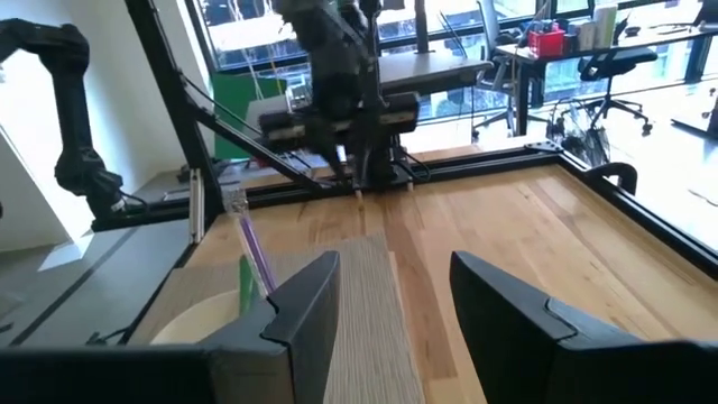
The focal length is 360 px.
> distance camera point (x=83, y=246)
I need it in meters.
2.59
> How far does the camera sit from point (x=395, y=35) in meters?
2.97
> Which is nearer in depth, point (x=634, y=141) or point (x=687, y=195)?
point (x=687, y=195)
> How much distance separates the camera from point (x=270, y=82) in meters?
3.33
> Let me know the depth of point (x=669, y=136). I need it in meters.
2.84
